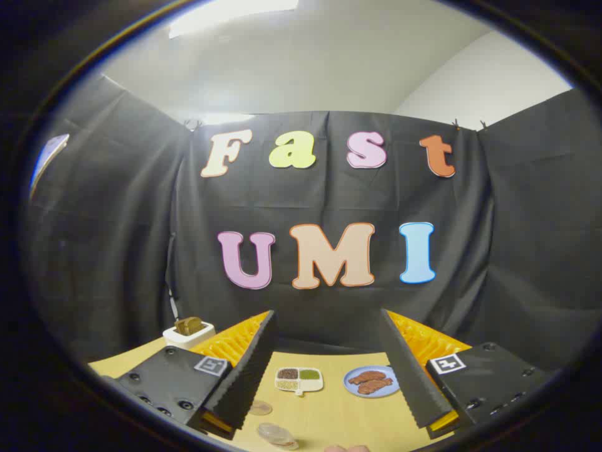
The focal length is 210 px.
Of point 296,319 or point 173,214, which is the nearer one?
point 296,319

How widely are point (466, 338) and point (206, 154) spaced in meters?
1.898

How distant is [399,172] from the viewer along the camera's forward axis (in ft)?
2.774

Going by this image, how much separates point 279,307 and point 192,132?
145.0 centimetres

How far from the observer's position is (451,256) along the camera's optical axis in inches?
28.20

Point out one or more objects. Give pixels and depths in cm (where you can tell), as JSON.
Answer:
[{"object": "small square black-and-white marker", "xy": [211, 365], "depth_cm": 6.3}, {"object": "dark block", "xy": [169, 382]}]

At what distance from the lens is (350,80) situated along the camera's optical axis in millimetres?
1053

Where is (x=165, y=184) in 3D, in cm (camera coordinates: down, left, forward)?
(-30.2, 86.2, 106.5)

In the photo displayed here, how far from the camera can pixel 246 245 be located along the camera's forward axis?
3.109ft

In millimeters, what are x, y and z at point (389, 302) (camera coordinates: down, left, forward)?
(369, -363, 749)

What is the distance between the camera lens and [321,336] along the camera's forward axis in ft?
2.618

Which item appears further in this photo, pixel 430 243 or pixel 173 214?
pixel 173 214

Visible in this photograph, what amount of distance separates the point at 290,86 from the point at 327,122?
487 millimetres

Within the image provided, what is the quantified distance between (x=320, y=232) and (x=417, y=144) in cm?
71.0

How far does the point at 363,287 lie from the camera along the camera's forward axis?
789 mm

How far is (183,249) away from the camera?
3.454 feet

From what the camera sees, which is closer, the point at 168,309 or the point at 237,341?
the point at 237,341

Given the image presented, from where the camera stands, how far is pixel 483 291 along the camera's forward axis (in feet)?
2.124
